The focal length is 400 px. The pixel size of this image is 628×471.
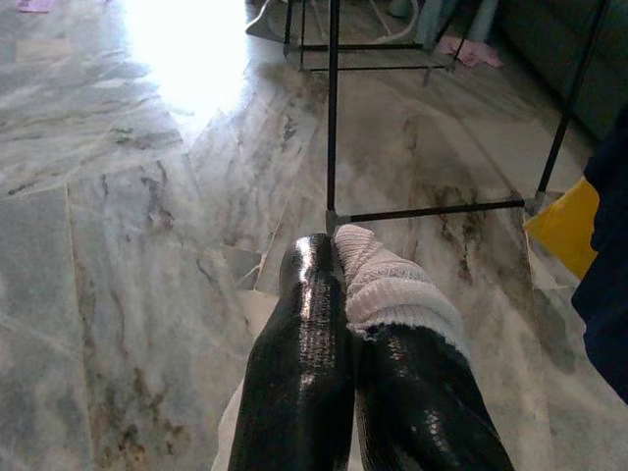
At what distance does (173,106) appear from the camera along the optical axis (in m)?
1.17

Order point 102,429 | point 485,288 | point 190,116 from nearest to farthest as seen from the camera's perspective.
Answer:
point 102,429 → point 485,288 → point 190,116

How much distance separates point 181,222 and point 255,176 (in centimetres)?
22.9

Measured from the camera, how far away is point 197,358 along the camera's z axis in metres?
0.74

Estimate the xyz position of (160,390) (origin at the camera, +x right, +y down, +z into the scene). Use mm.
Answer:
(-281, 276, 706)

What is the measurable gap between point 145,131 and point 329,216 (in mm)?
587

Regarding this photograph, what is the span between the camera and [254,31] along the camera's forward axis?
135.8 centimetres

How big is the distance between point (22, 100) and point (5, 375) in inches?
32.21

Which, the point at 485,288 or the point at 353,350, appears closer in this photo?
the point at 353,350

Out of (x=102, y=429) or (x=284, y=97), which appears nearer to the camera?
(x=102, y=429)

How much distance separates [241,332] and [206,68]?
92.8cm

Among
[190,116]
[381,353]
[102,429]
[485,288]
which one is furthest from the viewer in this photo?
[190,116]

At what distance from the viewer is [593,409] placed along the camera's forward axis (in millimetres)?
769

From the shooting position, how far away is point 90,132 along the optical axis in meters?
1.07

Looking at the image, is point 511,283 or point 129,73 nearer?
point 511,283

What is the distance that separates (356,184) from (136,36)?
97.5 cm

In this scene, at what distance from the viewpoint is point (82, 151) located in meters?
1.03

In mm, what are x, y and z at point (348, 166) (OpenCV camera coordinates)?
(85, -190, 1090)

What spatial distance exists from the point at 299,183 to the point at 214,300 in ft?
1.26

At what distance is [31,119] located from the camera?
108.5cm

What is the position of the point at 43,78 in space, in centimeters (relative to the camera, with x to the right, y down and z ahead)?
(-82.8, -47.3, 119.4)

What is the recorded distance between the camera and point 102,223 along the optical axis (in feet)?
2.97

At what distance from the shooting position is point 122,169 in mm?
1007
